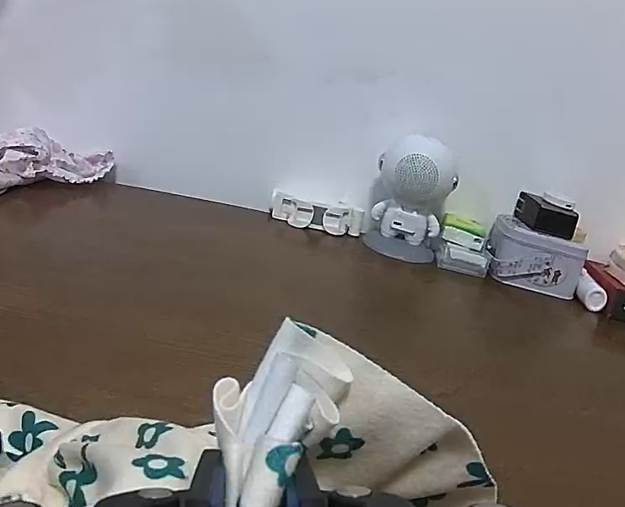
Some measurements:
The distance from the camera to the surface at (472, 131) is 68.9 cm.
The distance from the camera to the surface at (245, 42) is 68.1 cm.
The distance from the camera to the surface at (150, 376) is 35.1 cm.
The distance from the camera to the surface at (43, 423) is 25.8 cm.
